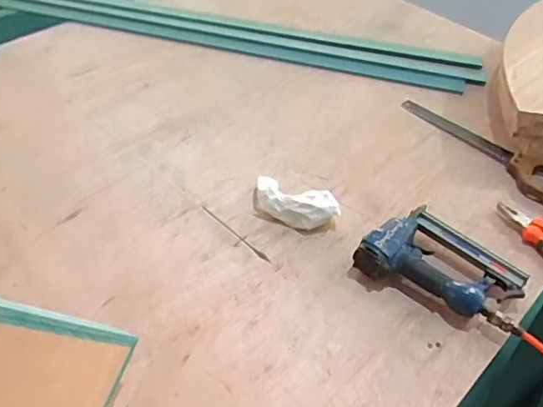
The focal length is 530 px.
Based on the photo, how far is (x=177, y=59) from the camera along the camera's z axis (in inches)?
46.44

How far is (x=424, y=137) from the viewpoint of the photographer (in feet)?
3.498

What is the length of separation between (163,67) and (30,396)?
816 millimetres

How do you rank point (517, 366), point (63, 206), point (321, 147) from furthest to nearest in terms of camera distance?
point (517, 366)
point (321, 147)
point (63, 206)

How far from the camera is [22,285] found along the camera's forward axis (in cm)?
78.9

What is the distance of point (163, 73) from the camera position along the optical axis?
1149 mm

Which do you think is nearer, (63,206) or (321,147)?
(63,206)

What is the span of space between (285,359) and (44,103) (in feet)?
2.395

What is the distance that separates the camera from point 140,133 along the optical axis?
1.042m

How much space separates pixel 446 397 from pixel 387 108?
62.1 centimetres

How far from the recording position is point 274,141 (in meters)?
1.033

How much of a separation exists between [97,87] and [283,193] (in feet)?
1.649

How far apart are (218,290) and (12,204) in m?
0.376

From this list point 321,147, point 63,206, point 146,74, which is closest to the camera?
point 63,206

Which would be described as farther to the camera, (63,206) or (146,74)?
(146,74)

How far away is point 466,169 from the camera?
38.78 inches

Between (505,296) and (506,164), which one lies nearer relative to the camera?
(505,296)

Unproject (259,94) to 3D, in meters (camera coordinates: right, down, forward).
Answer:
(-0.024, -0.233, 1.146)

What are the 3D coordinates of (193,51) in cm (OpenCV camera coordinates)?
(-17.5, -34.0, 120.5)

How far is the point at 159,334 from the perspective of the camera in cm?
75.0

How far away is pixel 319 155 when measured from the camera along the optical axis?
1008mm

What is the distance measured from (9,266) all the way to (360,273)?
0.532 m

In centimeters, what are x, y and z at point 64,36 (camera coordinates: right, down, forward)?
(-47.5, -38.4, 125.3)
